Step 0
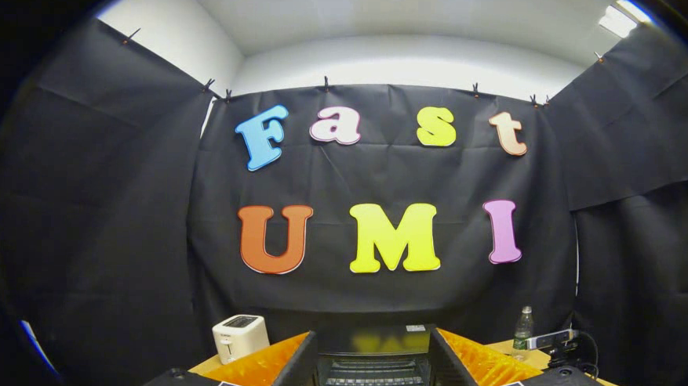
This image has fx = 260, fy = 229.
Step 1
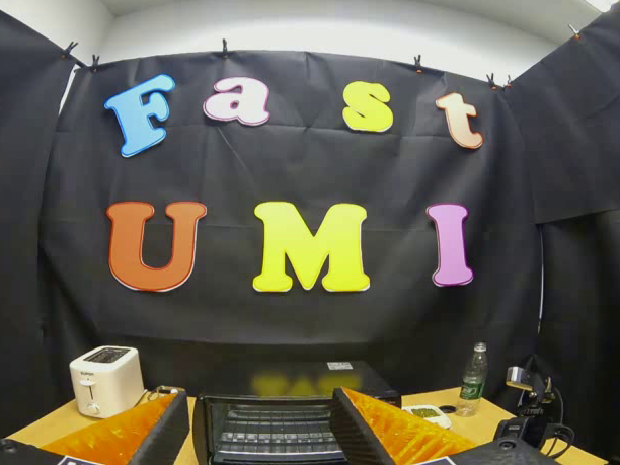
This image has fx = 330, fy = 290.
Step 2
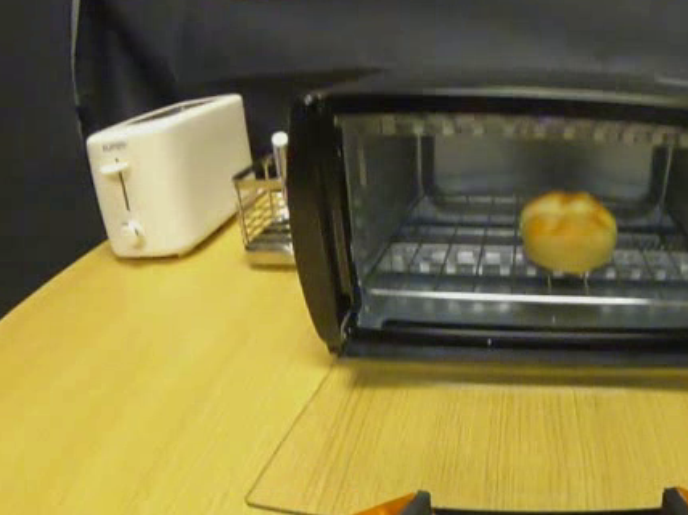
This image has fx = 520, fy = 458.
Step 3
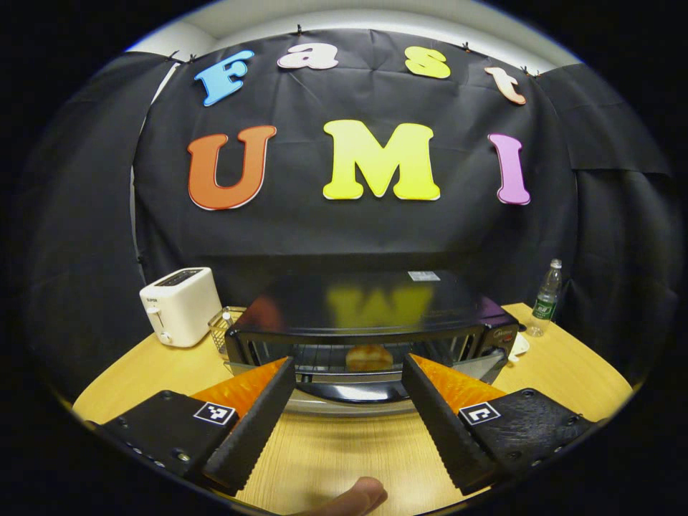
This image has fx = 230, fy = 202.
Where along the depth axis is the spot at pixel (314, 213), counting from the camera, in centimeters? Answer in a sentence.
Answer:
The spot at pixel (314, 213) sits about 58.2 centimeters away.
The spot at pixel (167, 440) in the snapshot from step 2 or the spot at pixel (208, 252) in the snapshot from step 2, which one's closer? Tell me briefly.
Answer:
the spot at pixel (167, 440) in the snapshot from step 2
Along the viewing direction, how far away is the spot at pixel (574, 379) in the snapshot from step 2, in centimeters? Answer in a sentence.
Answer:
The camera is 28.4 centimeters from the spot at pixel (574, 379) in the snapshot from step 2.
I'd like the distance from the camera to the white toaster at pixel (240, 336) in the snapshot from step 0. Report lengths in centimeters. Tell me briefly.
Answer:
Roughly 53.2 centimeters from the viewpoint.
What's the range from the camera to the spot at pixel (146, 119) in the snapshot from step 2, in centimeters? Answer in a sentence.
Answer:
The depth is 56.1 centimeters.
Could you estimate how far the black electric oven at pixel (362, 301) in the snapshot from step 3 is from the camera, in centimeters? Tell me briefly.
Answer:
Close to 26.6 centimeters.
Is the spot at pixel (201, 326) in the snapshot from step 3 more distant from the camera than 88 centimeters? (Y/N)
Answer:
N
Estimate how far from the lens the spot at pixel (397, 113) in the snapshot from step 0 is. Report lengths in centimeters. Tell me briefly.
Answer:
Around 111.3 centimeters.
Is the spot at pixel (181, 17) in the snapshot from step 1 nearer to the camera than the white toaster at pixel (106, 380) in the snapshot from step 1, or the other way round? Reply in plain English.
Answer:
the white toaster at pixel (106, 380) in the snapshot from step 1
